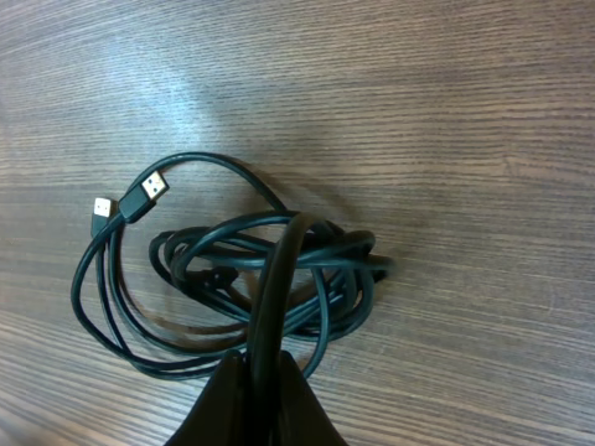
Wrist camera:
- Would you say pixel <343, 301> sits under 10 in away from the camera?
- yes
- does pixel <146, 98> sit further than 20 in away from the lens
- no
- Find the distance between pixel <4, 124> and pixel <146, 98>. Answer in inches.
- Roughly 6 in in a straight line.
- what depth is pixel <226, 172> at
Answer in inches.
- It's roughly 10 in from the lens.
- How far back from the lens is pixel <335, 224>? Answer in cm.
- The depth is 23 cm.
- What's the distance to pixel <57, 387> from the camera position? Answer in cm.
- I'd estimate 35 cm.
